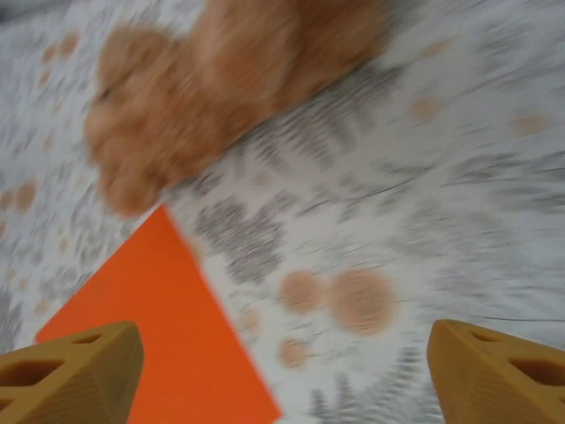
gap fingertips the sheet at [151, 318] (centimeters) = 22.5
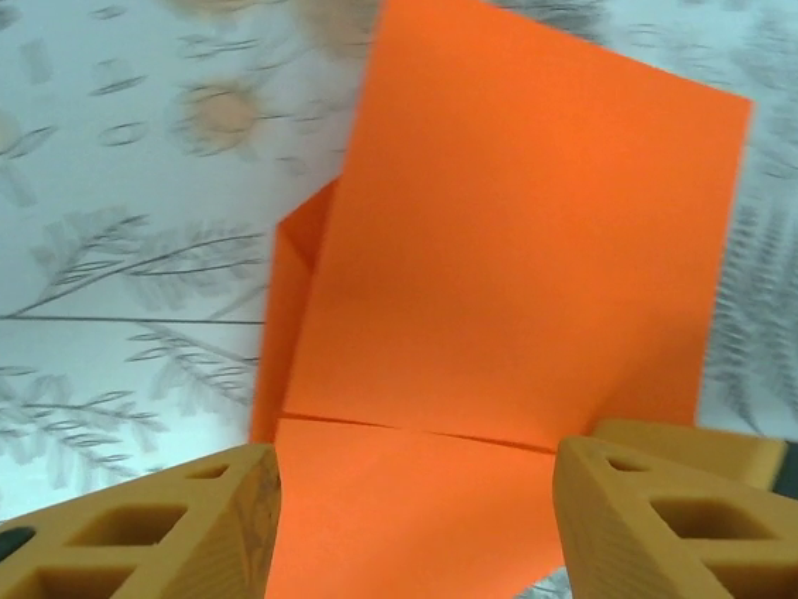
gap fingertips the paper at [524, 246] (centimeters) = 5.9
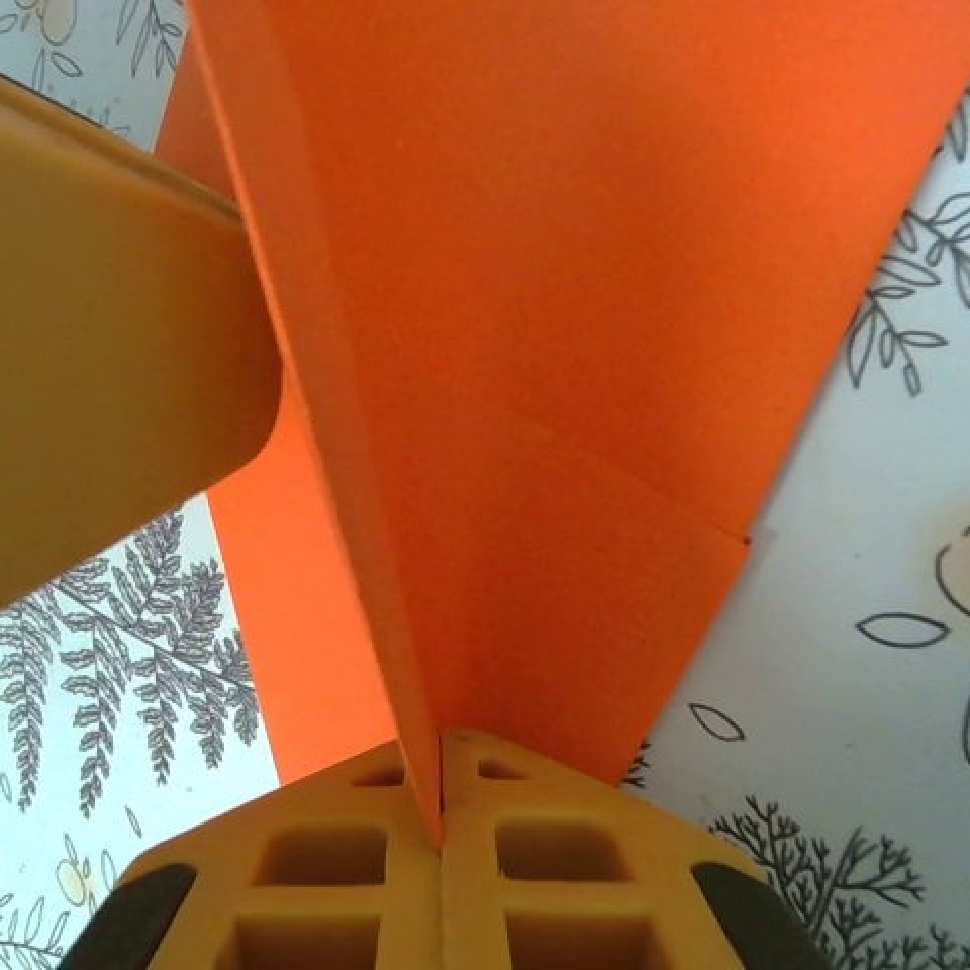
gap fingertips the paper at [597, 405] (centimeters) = 4.6
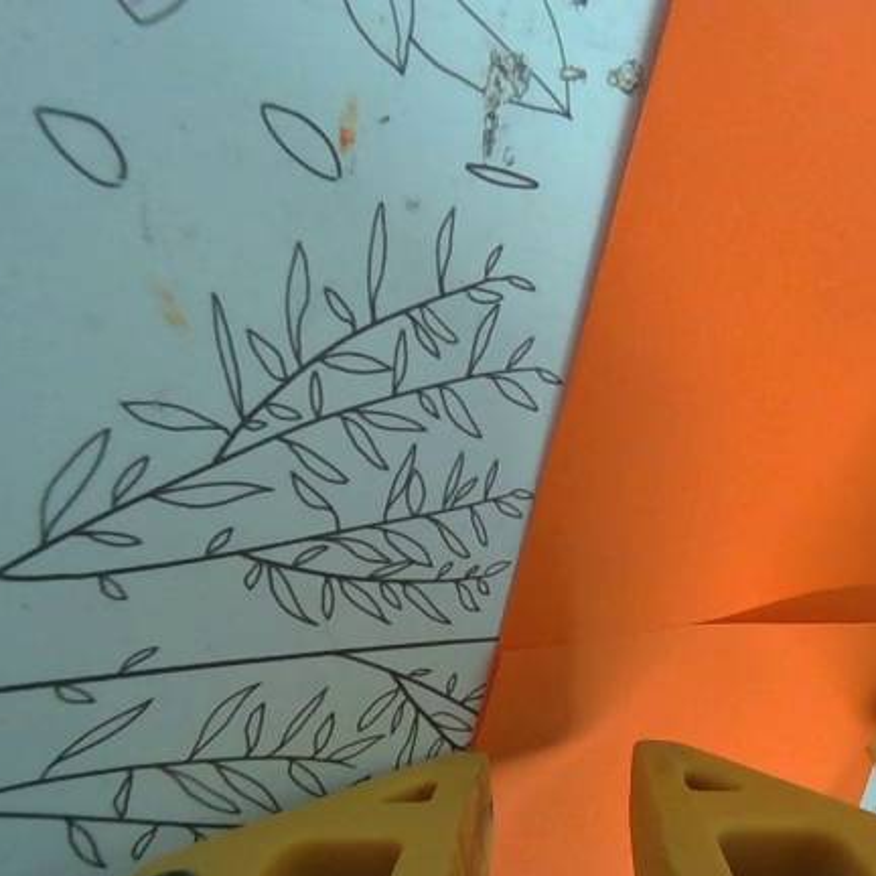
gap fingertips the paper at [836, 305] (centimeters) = 7.2
